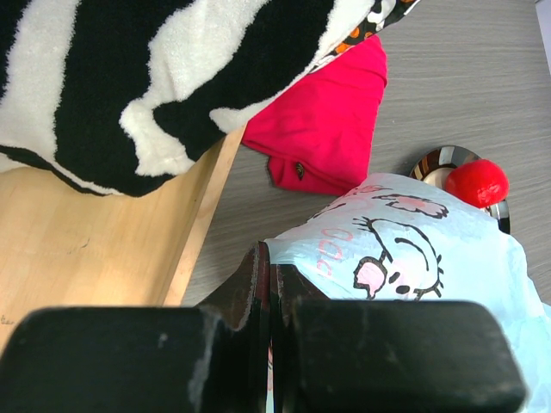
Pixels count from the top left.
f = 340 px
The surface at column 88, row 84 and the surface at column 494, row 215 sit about 57.8 cm from each other.
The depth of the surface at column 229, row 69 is 20.7 cm.
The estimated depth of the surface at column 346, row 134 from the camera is 44.6 cm.
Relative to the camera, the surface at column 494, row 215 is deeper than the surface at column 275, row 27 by 35.5 cm.
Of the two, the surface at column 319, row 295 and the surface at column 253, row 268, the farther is the surface at column 253, row 268.
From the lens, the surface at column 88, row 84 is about 16.7 cm away.
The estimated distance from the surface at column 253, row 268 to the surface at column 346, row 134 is 37.0 cm.
